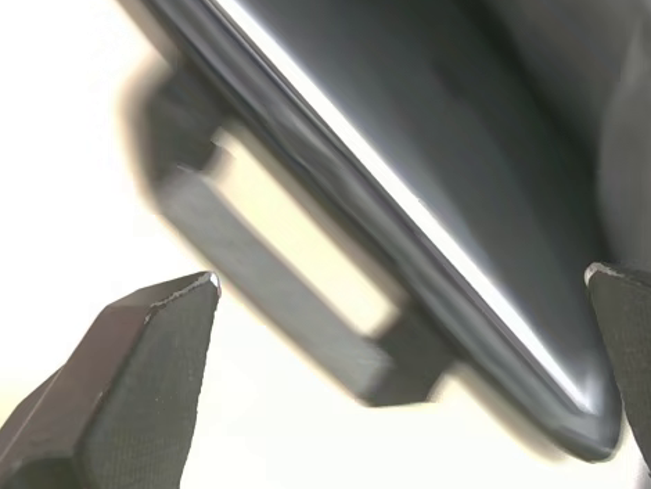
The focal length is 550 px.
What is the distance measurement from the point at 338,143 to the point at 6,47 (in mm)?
105

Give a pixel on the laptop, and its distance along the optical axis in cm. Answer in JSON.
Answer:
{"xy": [370, 126], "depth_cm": 20.8}

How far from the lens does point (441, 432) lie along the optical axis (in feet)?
0.68

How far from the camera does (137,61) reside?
188 millimetres

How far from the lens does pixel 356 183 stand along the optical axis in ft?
0.66

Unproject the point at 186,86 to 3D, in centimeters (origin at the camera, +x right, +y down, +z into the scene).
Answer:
(-4.6, -5.3, 18.3)

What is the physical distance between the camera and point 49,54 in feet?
0.54

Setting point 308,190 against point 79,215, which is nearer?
point 79,215

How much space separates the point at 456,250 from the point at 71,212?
5.28 inches

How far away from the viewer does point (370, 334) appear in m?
0.20

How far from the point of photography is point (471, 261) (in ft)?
0.70

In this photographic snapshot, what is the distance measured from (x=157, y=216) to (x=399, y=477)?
116 millimetres

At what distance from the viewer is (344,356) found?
7.39 inches

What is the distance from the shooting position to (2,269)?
0.430ft

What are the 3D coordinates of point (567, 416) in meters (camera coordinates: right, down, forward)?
(0.104, 0.074, 0.229)

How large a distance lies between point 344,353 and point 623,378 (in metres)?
0.11
